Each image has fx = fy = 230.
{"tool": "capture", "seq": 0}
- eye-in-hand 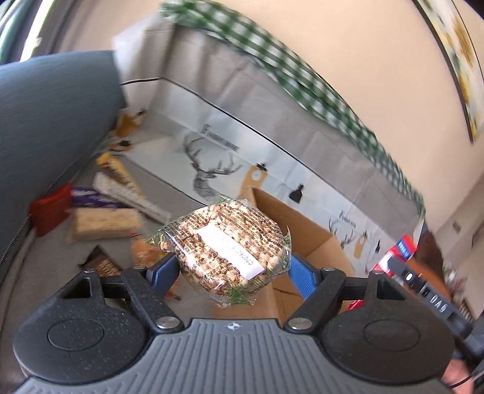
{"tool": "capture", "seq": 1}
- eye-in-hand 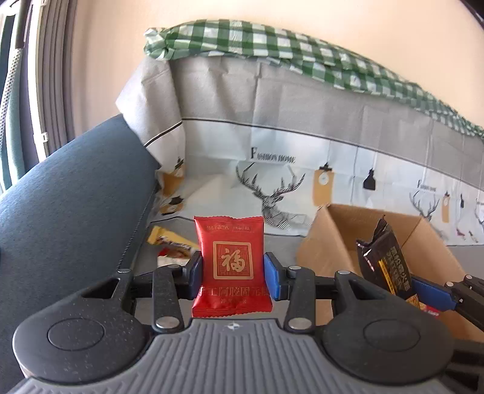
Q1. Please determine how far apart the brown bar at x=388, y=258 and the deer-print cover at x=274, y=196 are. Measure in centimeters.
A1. 45.8cm

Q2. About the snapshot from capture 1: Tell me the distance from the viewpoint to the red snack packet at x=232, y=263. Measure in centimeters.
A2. 14.5cm

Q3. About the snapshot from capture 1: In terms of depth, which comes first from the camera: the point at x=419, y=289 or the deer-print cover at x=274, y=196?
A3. The point at x=419, y=289

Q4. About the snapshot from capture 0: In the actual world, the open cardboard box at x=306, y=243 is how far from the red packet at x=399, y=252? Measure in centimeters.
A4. 33.5cm

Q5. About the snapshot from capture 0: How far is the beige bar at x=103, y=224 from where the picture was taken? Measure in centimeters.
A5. 28.0cm

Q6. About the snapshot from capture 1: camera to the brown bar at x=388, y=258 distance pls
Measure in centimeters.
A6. 12.8cm

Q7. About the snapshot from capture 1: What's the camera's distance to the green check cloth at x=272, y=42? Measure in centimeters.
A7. 45.7cm

